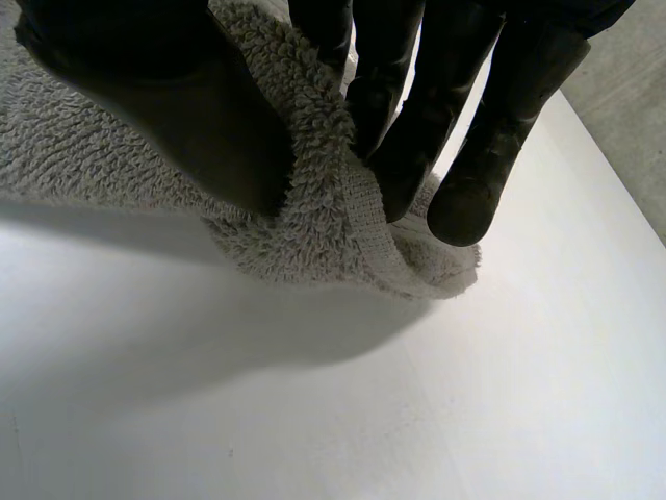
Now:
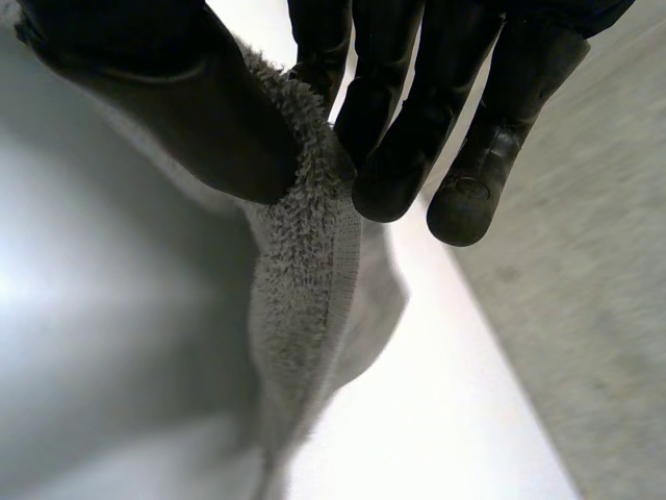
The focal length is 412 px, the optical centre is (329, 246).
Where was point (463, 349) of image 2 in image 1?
[660, 304]
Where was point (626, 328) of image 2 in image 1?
out of view
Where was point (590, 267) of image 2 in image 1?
out of view
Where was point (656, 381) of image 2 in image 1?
out of view
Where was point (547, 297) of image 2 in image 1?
out of view
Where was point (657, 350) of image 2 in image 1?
out of view
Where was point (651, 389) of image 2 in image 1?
out of view
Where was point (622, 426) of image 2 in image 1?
out of view
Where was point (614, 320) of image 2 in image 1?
out of view
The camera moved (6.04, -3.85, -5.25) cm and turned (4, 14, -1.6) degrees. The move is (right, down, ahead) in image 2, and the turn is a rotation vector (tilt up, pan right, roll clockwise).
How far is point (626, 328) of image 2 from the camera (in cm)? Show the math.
Match in image 1: out of view, so can't triangulate
Depth ≈ 57.5 cm
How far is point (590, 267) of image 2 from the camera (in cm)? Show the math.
Match in image 1: out of view, so can't triangulate
Depth ≈ 59.9 cm
